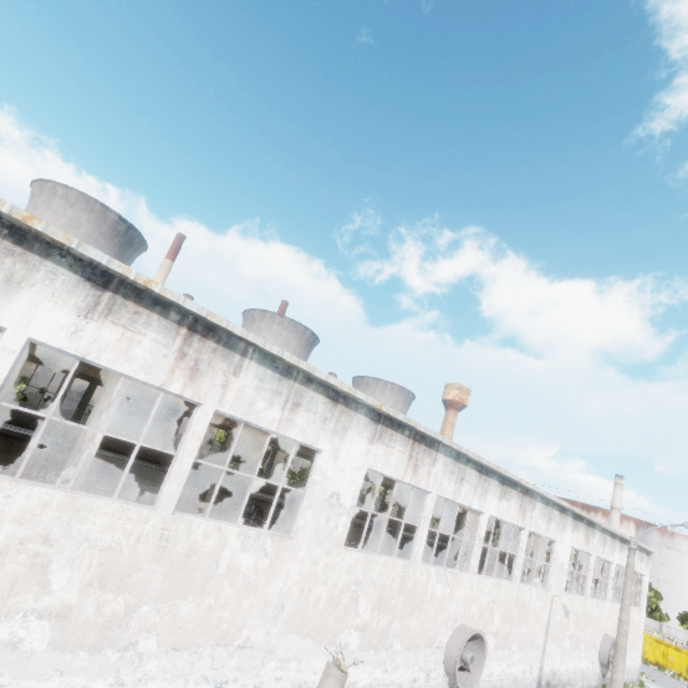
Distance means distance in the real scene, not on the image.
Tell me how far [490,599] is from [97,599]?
1639 centimetres

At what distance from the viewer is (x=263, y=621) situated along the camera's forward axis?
34.0 ft

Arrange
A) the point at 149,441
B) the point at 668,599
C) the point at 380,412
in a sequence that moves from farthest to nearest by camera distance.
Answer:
1. the point at 668,599
2. the point at 149,441
3. the point at 380,412

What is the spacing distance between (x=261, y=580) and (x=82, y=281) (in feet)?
28.3

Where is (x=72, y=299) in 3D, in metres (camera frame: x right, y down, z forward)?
(-5.58, -0.88, 8.05)

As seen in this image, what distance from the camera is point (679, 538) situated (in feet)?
229

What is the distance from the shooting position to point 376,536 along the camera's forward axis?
38.2 m

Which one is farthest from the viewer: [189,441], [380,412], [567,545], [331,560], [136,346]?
[567,545]

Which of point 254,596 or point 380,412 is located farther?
point 380,412

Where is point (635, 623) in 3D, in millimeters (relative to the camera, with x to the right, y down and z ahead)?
(22331, 21676, 30271)

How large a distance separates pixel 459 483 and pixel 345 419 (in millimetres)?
6960

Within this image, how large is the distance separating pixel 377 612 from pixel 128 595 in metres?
8.36

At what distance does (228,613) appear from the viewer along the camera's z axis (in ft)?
32.0

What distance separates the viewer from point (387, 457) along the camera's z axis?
13.7 meters

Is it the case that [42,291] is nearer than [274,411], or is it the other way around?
[42,291]

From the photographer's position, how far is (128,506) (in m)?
8.46

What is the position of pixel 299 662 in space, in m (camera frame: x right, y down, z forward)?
(-1.31, 9.25, 11.02)

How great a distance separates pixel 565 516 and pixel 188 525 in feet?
72.5

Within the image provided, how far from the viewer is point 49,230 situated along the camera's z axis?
24.7ft

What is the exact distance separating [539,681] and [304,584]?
17.9 metres

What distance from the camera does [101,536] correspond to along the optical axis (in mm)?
8089

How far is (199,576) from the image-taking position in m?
9.35

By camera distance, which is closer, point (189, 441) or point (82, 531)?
point (82, 531)
